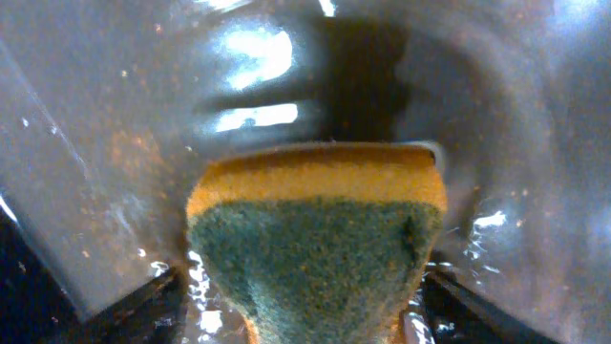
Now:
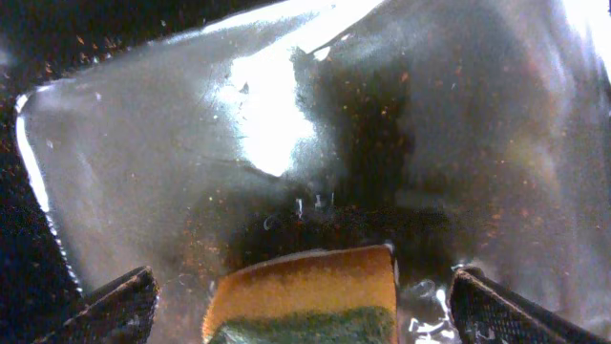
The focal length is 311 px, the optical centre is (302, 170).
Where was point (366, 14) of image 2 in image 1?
out of view
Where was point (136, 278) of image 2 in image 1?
on the gripper
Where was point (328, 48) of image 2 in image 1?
out of view
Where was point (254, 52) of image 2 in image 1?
out of view
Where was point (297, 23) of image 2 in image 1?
out of view
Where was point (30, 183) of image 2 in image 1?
out of view
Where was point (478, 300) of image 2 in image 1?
on the gripper
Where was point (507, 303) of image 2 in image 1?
on the gripper
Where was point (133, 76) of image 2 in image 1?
out of view
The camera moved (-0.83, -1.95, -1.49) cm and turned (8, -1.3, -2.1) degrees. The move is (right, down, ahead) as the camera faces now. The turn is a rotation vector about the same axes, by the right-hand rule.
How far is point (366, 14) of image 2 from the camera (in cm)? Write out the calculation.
Match in image 1: out of view, so can't triangulate
Depth ≈ 8.1 cm
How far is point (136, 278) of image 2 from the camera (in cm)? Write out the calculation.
Match in image 1: it moves with the camera, so can't triangulate
Depth ≈ 8.3 cm
